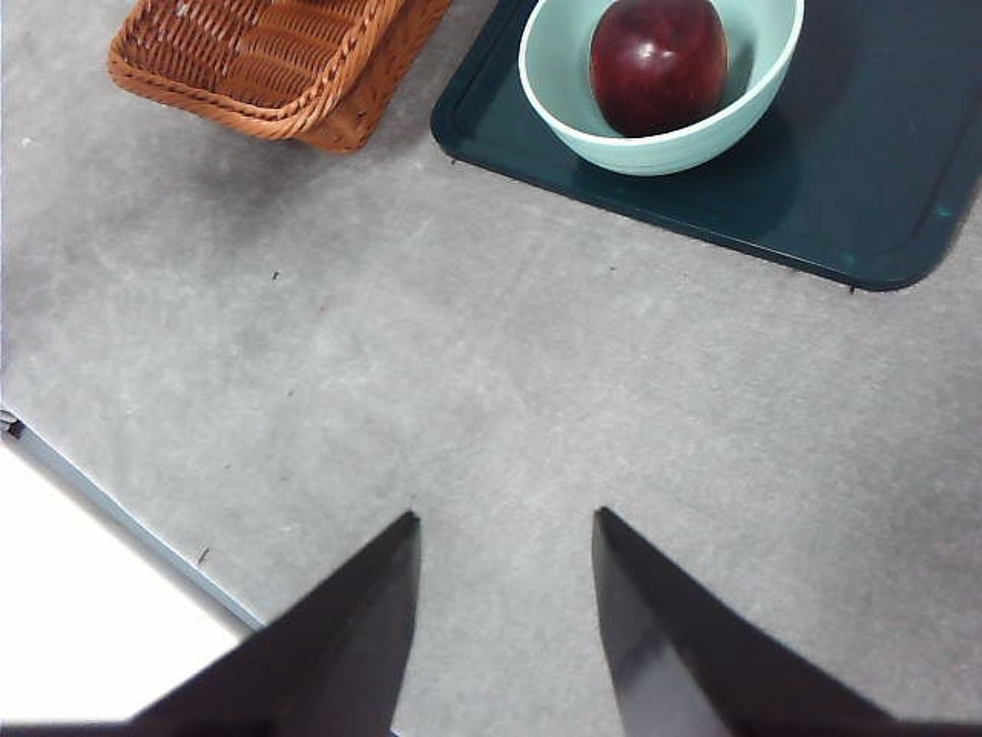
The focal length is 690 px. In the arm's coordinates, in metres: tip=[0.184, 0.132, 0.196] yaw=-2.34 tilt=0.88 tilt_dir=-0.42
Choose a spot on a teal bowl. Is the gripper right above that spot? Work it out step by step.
Teal bowl: pixel (761, 29)
Spot straight below the gripper: (670, 621)
Gap right in the picture ≈ 0.068 m
Gap up in the picture ≈ 0.241 m
Picture right, in the arm's axes = (cos(yaw), sin(yaw)) = (cos(-2.34), sin(-2.34)) = (-0.696, -0.718)
Picture up, in the arm's axes = (-sin(yaw), cos(yaw)) = (0.718, -0.696)
Move = gap right × picture right + gap up × picture up = 0.068 × (-0.696, -0.718) + 0.241 × (0.718, -0.696) = (0.126, -0.217) m
Target = tip + move = (0.184, 0.132) + (0.126, -0.217) = (0.310, -0.085) m
Distance to move = √(0.126² + (-0.217)²) = 0.251 m
Lined up (within 0.02 m)? 0.251 ≥ 0.02, so no
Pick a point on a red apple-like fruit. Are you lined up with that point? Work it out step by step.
Red apple-like fruit: pixel (655, 49)
Spot straight below the gripper: (670, 621)
Gap right in the picture ≈ 0.025 m (as if seen from straight overhead; perspective puts the point's pixel left of the landing spot)
Gap up in the picture ≈ 0.217 m
Picture right, in the arm's axes = (cos(yaw), sin(yaw)) = (cos(-2.34), sin(-2.34)) = (-0.696, -0.718)
Picture up, in the arm's axes = (-sin(yaw), cos(yaw)) = (0.718, -0.696)
Move = gap right × picture right + gap up × picture up = 0.025 × (-0.696, -0.718) + 0.217 × (0.718, -0.696) = (0.138, -0.169) m
Target = tip + move = (0.184, 0.132) + (0.138, -0.169) = (0.322, -0.037) m
Distance to move = √(0.138² + (-0.169)²) = 0.218 m
Lined up (within 0.02 m)? 0.218 ≥ 0.02, so no
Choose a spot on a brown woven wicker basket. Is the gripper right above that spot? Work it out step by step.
Brown woven wicker basket: pixel (243, 68)
Spot straight below the gripper: (670, 621)
Gap right in the picture ≈ -0.244 m
Gap up in the picture ≈ 0.347 m
Picture right, in the arm's axes = (cos(yaw), sin(yaw)) = (cos(-2.34), sin(-2.34)) = (-0.696, -0.718)
Picture up, in the arm's axes = (-sin(yaw), cos(yaw)) = (0.718, -0.696)
Move = gap right × picture right + gap up × picture up = -0.244 × (-0.696, -0.718) + 0.347 × (0.718, -0.696) = (0.419, -0.066) m
Target = tip + move = (0.184, 0.132) + (0.419, -0.066) = (0.603, 0.066) m
Distance to move = √(0.419² + (-0.066)²) = 0.424 m
Lined up (within 0.02 m)? 0.424 ≥ 0.02, so no
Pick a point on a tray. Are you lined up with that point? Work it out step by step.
Tray: pixel (850, 185)
Spot straight below the gripper: (670, 621)
Gap right in the picture ≈ 0.095 m
Gap up in the picture ≈ 0.175 m
Picture right, in the arm's axes = (cos(yaw), sin(yaw)) = (cos(-2.34), sin(-2.34)) = (-0.696, -0.718)
Picture up, in the arm's axes = (-sin(yaw), cos(yaw)) = (0.718, -0.696)
Move = gap right × picture right + gap up × picture up = 0.095 × (-0.696, -0.718) + 0.175 × (0.718, -0.696) = (0.060, -0.190) m
Target = tip + move = (0.184, 0.132) + (0.060, -0.190) = (0.244, -0.058) m
Distance to move = √(0.060² + (-0.190)²) = 0.199 m
Lined up (within 0.02 m)? 0.199 ≥ 0.02, so no
